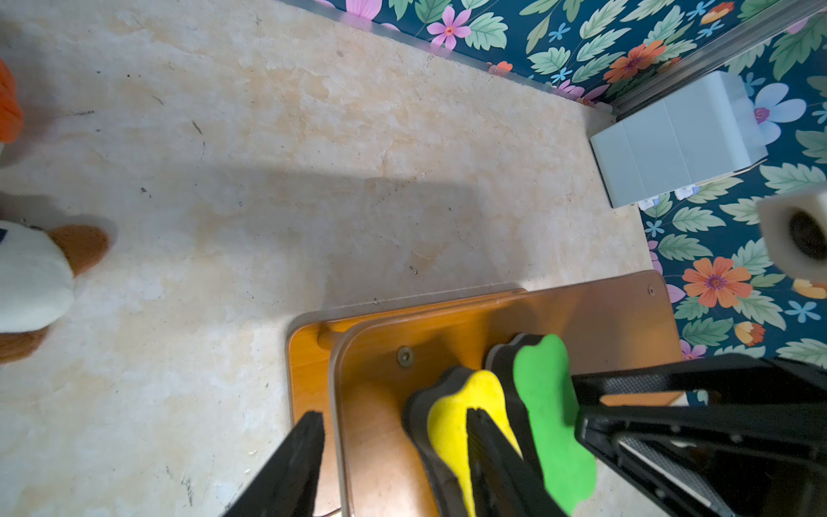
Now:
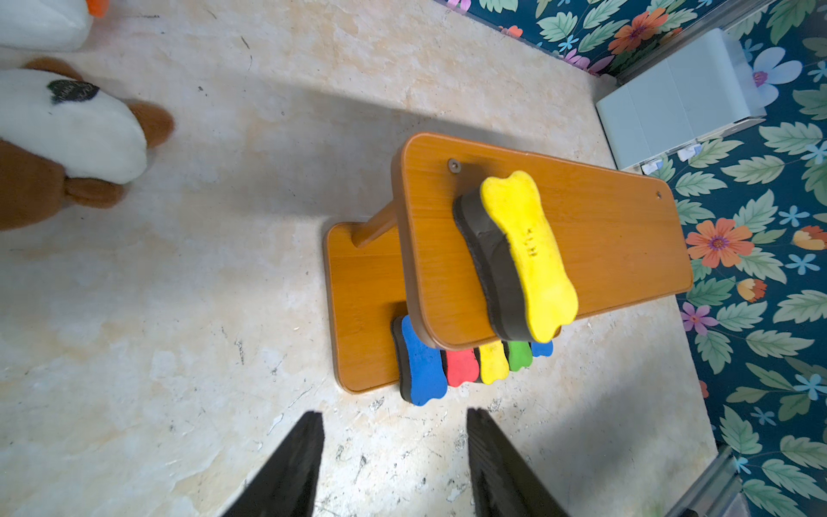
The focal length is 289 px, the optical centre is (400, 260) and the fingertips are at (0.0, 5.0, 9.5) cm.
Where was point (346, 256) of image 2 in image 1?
[310, 362]
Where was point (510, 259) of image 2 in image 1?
[463, 505]
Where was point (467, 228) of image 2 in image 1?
[417, 444]
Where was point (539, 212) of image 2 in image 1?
[503, 424]
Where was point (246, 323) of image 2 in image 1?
[195, 457]
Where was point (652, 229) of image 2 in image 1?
[641, 338]
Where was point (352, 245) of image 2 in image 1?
[317, 348]
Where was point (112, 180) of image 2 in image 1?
[27, 329]
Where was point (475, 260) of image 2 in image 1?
[427, 476]
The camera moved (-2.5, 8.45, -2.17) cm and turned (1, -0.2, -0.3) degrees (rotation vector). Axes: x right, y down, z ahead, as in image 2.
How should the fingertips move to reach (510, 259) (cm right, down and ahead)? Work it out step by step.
Same point in image 1: (463, 505)
Lens distortion: small
With the camera's turn undone = (463, 505) rotated by (-1, 0.2, 0.3) degrees = (464, 514)
Parallax in y = 514 - 259 = 255 px
Pixels from centre = 514 - 260 = 254 px
Depth = (focal length * move down - pixels from centre * move ahead) / parallax = (289 * 8.45 - 254 * (-2.17)) / 255 = (2442.05 - (-551.18)) / 255 = 2993.23 / 255 = 11.7 cm
Right of the camera = (x - centre x) * depth / focal length = (510 - 400) * 11.7 / 289 = 4.5 cm
Down from the camera = (y - centre y) * depth / focal length = (259 - 260) * 11.7 / 289 = 0.0 cm
From the fingertips = (right, down, depth) - fingertips = (4.5, 0.0, 11.7) - (0.0, 5.0, 9.5) = (4.5, -5.0, 2.2) cm
If I closed now, would that point be between the fingertips? no
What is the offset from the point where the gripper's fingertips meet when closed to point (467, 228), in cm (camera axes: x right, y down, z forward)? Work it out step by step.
Same point in image 1: (417, 444)
Lens distortion: small
With the camera's turn undone = (417, 444) rotated by (-1, 0.2, 0.3) degrees = (417, 451)
Parallax in y = 451 - 228 = 223 px
Pixels from centre = 451 - 260 = 191 px
Depth = (focal length * move down - pixels from centre * move ahead) / parallax = (289 * 8.45 - 191 * (-2.17)) / 223 = (2442.05 - (-414.47)) / 223 = 2856.52 / 223 = 12.8 cm
Right of the camera = (x - centre x) * depth / focal length = (467 - 400) * 12.8 / 289 = 3.0 cm
Down from the camera = (y - centre y) * depth / focal length = (228 - 260) * 12.8 / 289 = -1.4 cm
From the fingertips = (right, down, depth) - fingertips = (3.0, -1.4, 12.8) - (0.0, 5.0, 9.5) = (3.0, -6.4, 3.3) cm
If I closed now, would that point be between the fingertips? no
